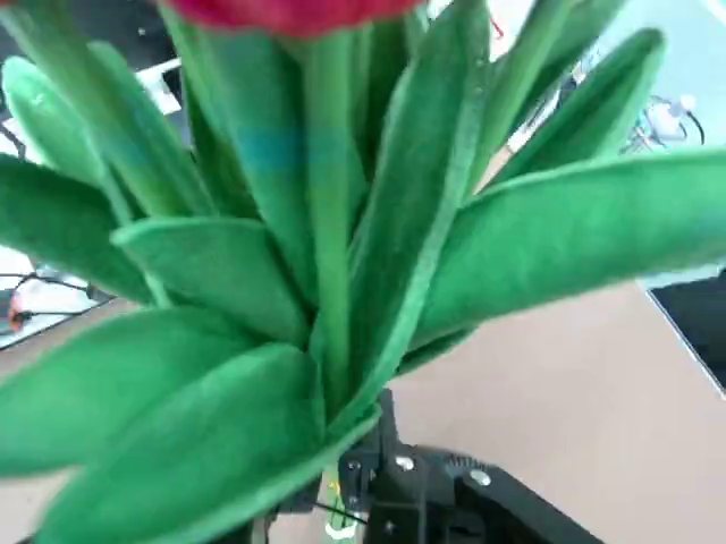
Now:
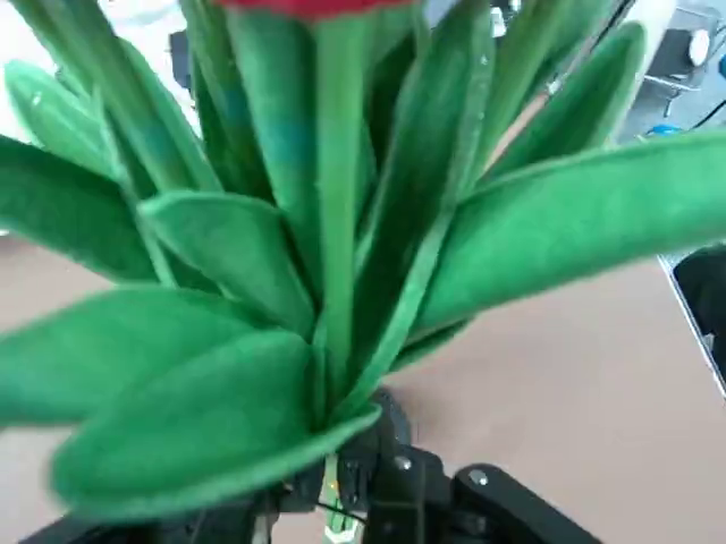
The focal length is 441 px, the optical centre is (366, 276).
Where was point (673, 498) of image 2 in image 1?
[704, 491]
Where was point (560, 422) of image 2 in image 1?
[592, 442]
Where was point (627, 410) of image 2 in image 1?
[644, 417]
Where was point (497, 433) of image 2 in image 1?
[539, 467]
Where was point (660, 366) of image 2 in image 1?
[659, 370]
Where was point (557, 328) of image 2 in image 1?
[566, 353]
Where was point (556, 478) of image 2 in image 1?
[602, 499]
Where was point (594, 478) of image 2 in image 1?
[635, 490]
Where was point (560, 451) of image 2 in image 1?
[599, 471]
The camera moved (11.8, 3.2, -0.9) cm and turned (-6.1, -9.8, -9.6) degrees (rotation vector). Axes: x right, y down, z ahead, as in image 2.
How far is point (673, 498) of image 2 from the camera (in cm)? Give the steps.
Match in image 1: (704, 491)
Lens distortion: small
Corrected for the turn = (704, 491) rotated by (6.1, 9.8, 9.6) degrees = (774, 527)
Disparity in x = 774 - 673 = 101 px
Pixels from centre = 774 - 366 = 408 px
Depth = (focal length * move right - pixels from centre * move ahead) / disparity = (441 * 11.8 - 408 * (-0.9)) / 101 = (5203.8 - (-367.2)) / 101 = 5571 / 101 = 55.2 cm
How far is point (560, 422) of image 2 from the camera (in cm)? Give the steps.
Match in image 1: (592, 442)
Lens distortion: small
Corrected for the turn = (592, 442) rotated by (6.1, 9.8, 9.6) degrees = (655, 448)
Disparity in x = 655 - 560 = 95 px
Pixels from centre = 655 - 366 = 289 px
Depth = (focal length * move right - pixels from centre * move ahead) / disparity = (441 * 11.8 - 289 * (-0.9)) / 95 = (5203.8 - (-260.1)) / 95 = 5463.9 / 95 = 57.5 cm
